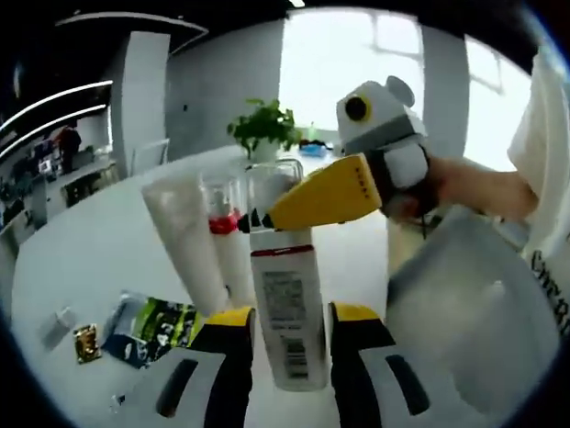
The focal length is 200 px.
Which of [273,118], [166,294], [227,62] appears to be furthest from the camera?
[227,62]

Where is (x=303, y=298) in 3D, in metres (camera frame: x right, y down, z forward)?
(0.008, 0.038, 0.081)

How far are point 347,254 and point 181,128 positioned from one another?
3.544 meters

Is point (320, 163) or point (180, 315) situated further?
point (320, 163)

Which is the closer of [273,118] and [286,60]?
[273,118]

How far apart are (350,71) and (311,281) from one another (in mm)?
2482

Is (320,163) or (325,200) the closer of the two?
(325,200)

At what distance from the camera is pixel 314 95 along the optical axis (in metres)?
2.038

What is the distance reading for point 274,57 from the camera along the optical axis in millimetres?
1956

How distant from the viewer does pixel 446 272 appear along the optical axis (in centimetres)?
17.1

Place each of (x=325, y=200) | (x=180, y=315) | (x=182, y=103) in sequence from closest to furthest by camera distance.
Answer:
(x=325, y=200) → (x=180, y=315) → (x=182, y=103)

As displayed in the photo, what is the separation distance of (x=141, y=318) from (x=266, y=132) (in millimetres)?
892

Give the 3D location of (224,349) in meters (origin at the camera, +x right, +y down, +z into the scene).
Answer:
(-0.025, 0.055, 0.063)

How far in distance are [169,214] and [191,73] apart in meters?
3.561

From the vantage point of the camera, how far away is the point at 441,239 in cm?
19.8

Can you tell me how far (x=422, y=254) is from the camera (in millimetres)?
224

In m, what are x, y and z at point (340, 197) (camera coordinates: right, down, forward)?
(0.021, -0.006, 0.073)

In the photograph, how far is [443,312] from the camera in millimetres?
146

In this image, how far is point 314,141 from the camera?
128.4cm

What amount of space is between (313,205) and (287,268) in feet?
0.097

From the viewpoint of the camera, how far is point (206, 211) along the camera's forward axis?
6.47 inches

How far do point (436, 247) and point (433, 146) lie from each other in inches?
90.58

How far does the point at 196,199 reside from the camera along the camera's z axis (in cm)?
15.1
